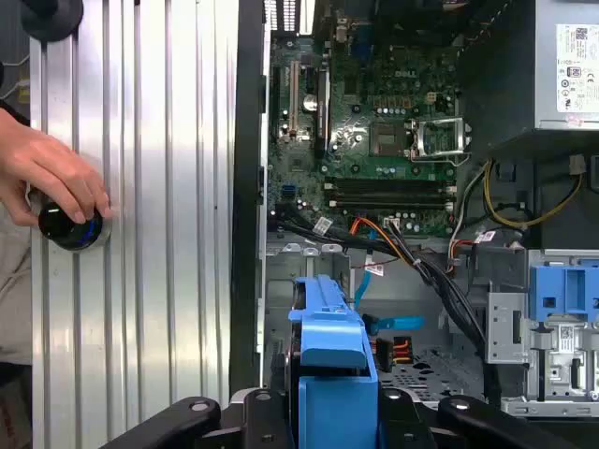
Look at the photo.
0.2 m — is the ribbed metal table at x=160, y=235 closer than that to the camera? Answer yes or no.
Answer:
no
Point x=376, y=405 is less than 0.07 m from camera, true? Answer yes or no.
Answer:
no
What's the depth of point x=43, y=36 in this frame? Use meters. Digits only.
Answer:
0.473
Which is closest to the camera between the disk at x=329, y=341 and the dark round knob at x=70, y=227?
Answer:
disk
